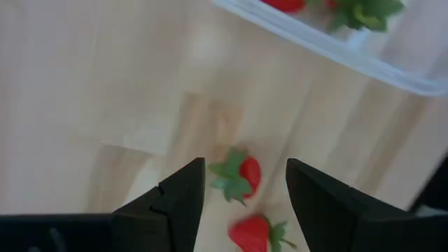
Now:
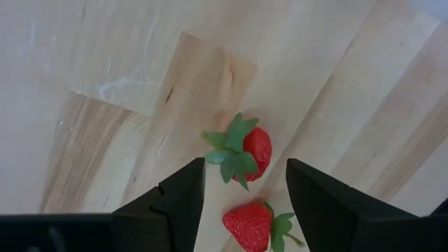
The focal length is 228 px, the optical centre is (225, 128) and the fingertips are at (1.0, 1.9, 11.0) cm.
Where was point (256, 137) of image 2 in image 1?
[248, 164]
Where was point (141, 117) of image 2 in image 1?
[156, 158]
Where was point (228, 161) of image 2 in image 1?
[228, 185]
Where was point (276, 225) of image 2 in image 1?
[273, 233]
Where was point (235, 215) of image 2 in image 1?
[238, 228]
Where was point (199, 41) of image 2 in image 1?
[198, 98]
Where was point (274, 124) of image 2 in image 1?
[261, 152]
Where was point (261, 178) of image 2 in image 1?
[256, 196]
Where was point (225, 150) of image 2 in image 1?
[225, 177]
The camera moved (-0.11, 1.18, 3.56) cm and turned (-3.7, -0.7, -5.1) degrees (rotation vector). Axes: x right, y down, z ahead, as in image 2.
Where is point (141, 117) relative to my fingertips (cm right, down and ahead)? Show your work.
In image 1: (156, 158)
Lens distortion: small
Without the rotation = (156, 158) rotated by (3.7, 0.7, 5.1) degrees = (158, 137)
Parallax in y = 137 - 117 = 20 px
Pixels from centre = 137 - 128 = 9 px
Depth = (focal length × move down - pixels from centre × move ahead) / parallax = (228 × 1.18 - 9 × 3.56) / 20 = (269.04 - 32.04) / 20 = 237 / 20 = 11.8 cm
Right of the camera = (x - centre x) × depth / focal length = (141 - 225) × 11.8 / 228 = -4.3 cm
Down from the camera = (y - centre y) × depth / focal length = (117 - 128) × 11.8 / 228 = -0.6 cm
From the fingertips = (right, down, depth) - fingertips = (-4.3, -0.6, 11.8) - (1.0, 1.9, 11.0) = (-5.3, -2.5, 0.8) cm
Between the fingers? no
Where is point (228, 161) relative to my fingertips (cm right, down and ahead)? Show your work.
In image 1: (228, 185)
Lens distortion: small
Without the rotation = (228, 185) rotated by (3.7, 0.7, 5.1) degrees = (226, 170)
Parallax in y = 170 - 161 = 9 px, too small to triangulate
Depth by eye ≈ 12.0 cm
Right of the camera = (x - centre x) × depth / focal length = (228 - 225) × 12.0 / 228 = 0.2 cm
Down from the camera = (y - centre y) × depth / focal length = (161 - 128) × 12.0 / 228 = 1.7 cm
From the fingertips = (right, down, depth) - fingertips = (0.2, 1.7, 12.0) - (1.0, 1.9, 11.0) = (-0.8, -0.2, 1.0) cm
Between the fingers? maybe
